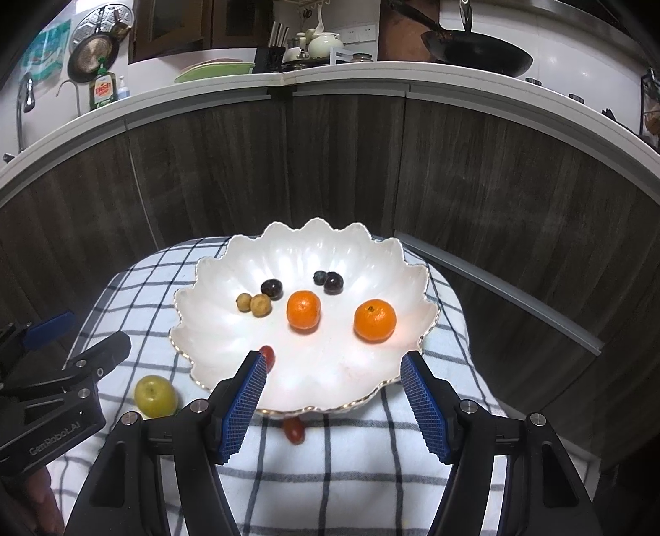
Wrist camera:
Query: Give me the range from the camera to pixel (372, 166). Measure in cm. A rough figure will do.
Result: 55
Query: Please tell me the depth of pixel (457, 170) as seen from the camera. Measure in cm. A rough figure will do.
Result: 42
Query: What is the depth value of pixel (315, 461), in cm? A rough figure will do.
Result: 18
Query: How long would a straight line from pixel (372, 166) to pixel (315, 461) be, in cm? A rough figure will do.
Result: 56
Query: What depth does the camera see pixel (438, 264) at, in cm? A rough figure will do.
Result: 54
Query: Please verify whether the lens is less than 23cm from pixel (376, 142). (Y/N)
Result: N
